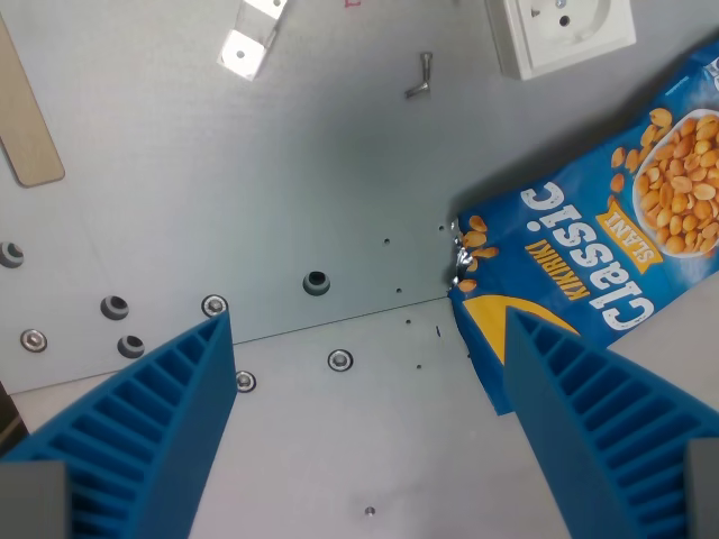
- Range to the metal bracket seen at (249, 39)?
- 38.3 cm.
- what is distance of the small bent screw seen at (426, 63) to the camera
- 39.0 cm.
- What distance separates the grey metal plate seen at (315, 168) from the camera?
- 41.6 cm.
- How far away from the viewer does the white wall socket seen at (562, 32) sit?
- 35.6 cm.
- Depth of the wooden stick seen at (25, 118) from the viewer?
- 39.9 cm.
- How long would a straight line from the small bent screw seen at (426, 63) to the wooden stick seen at (25, 118) be?
- 23.5 cm.
- Where along the depth axis is the blue peanut bag seen at (607, 240), counting from the camera?
- 39.6 cm.
